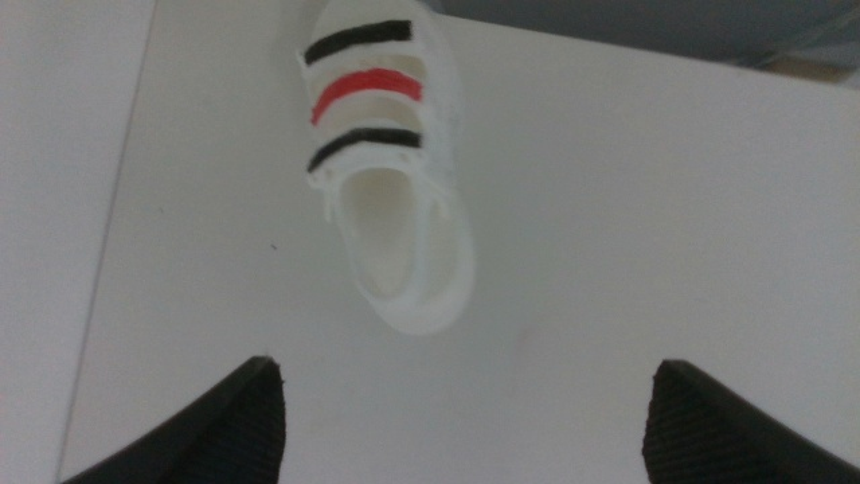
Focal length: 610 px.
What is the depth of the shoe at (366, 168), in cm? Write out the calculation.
Physical size ≈ 5.3 cm
Edge pixels: (306, 174), (453, 160)
Size in the image = √((453 − 306)² + (174 − 160)²) = 148 px
Distance from the camera = focal length × physical size / size in the image = 610 × 5.3 / 148 = 21.8 cm
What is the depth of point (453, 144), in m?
0.236
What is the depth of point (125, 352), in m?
0.291
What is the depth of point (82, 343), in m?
0.287
